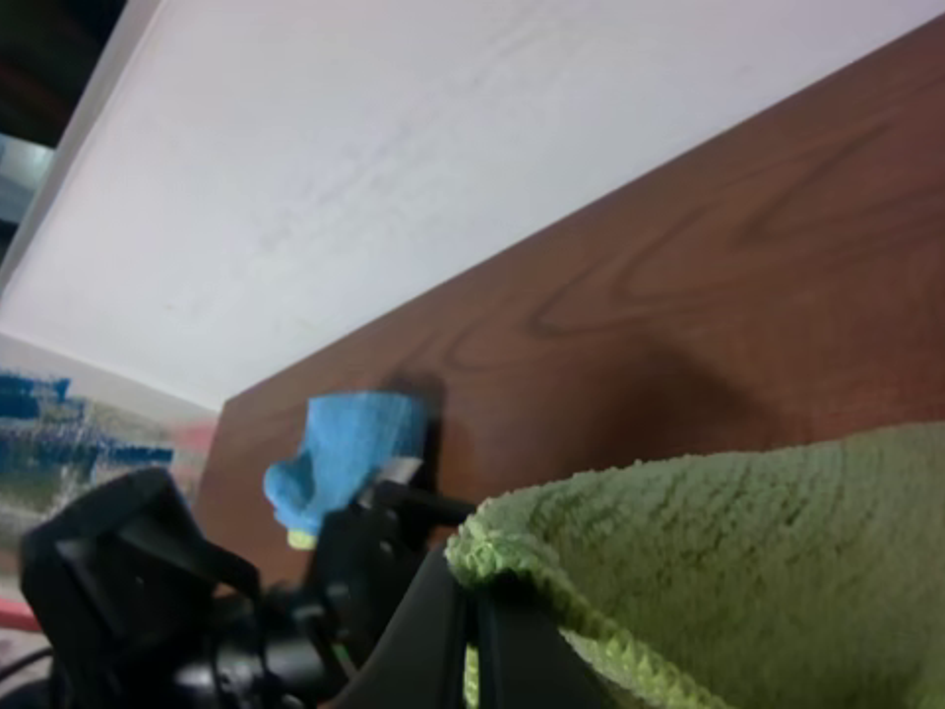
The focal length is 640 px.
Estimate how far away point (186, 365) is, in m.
1.131
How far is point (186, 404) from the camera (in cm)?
129.0
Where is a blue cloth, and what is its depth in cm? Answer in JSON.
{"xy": [367, 424], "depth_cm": 59.0}
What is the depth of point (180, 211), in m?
0.754
